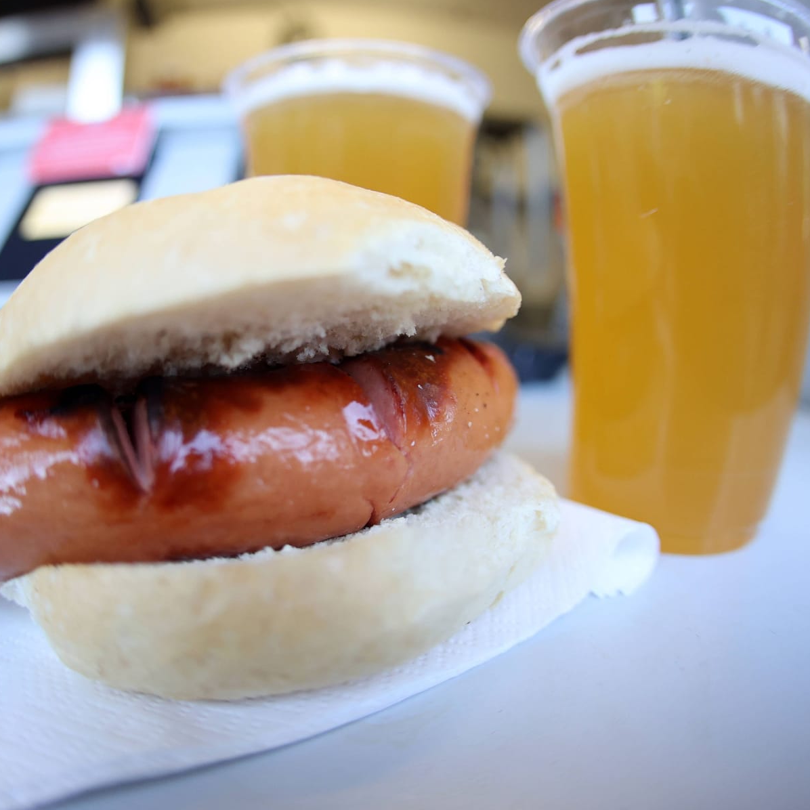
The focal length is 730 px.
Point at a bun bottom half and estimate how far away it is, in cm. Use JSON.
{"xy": [299, 596], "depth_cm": 12.9}
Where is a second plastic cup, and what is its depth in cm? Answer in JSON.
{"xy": [365, 118], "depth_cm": 26.5}
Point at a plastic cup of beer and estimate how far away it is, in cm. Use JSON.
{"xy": [685, 240], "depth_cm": 18.0}
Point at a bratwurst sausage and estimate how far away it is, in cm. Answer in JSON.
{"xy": [170, 463], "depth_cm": 13.1}
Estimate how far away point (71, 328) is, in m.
0.128
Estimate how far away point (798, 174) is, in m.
0.180
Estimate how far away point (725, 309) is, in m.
0.181
